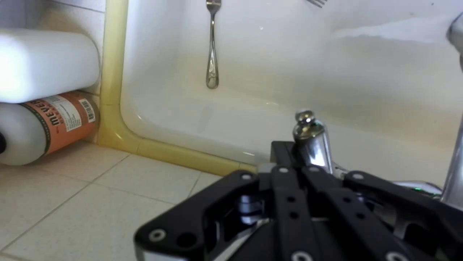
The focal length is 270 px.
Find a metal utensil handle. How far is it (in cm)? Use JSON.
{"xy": [212, 70], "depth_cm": 51.2}
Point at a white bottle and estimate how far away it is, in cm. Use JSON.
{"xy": [49, 58], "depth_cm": 27.6}
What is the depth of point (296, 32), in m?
0.477
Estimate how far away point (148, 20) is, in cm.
38.9
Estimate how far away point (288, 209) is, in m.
0.091
